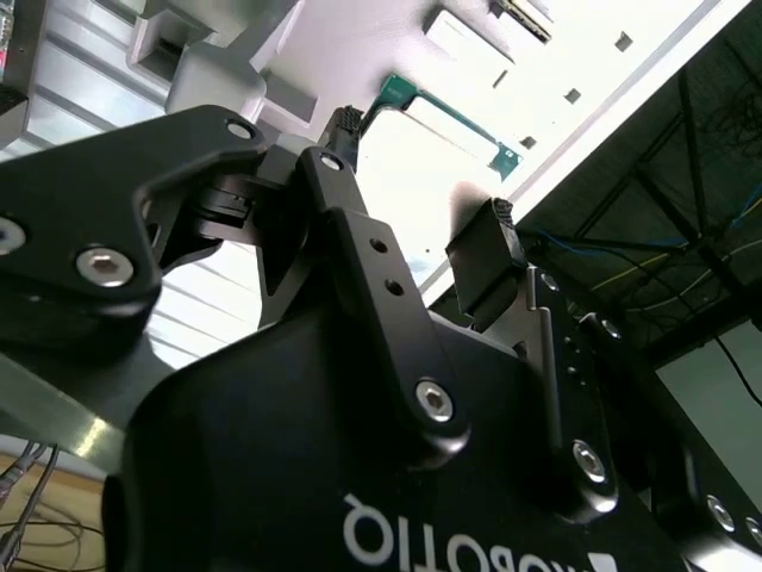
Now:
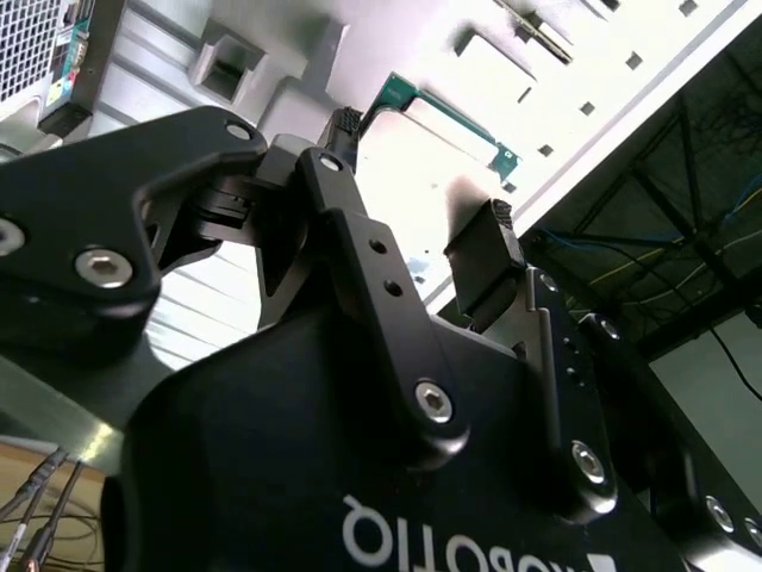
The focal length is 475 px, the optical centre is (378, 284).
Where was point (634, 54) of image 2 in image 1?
[623, 34]
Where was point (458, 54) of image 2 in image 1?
[425, 32]
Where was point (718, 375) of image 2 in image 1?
[723, 386]
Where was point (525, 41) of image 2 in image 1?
[498, 16]
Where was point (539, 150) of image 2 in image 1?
[522, 142]
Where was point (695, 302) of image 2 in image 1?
[701, 309]
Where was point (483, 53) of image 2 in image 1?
[453, 30]
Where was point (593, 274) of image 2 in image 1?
[595, 279]
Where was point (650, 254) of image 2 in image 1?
[654, 259]
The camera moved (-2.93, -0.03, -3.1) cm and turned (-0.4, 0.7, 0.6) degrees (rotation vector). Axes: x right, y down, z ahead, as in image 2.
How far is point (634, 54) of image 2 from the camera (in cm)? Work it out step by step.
Match in image 1: (623, 34)
Lens distortion: small
Corrected for the turn = (623, 34) rotated by (0.4, -0.7, -0.6) degrees = (614, 29)
Disparity in y = 29 - 54 = -25 px
Pixels from centre = 29 - 284 = -255 px
Depth = (focal length * move down - pixels from centre * move ahead) / disparity = (475 * (-0.03) - (-255) * (-3.1)) / (-25) = (-14.25 - 790.5) / (-25) = -804.75 / (-25) = 32.2 cm
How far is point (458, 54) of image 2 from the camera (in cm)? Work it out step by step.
Match in image 1: (425, 32)
Lens distortion: small
Corrected for the turn = (425, 32) rotated by (0.4, -0.7, -0.6) degrees = (417, 28)
Disparity in x = 417 - 458 = -41 px
Pixels from centre = 417 - 378 = 39 px
Depth = (focal length * move right - pixels from centre * move ahead) / disparity = (475 * (-2.93) - 39 * (-3.1)) / (-41) = (-1391.75 - (-120.9)) / (-41) = -1270.85 / (-41) = 31.0 cm
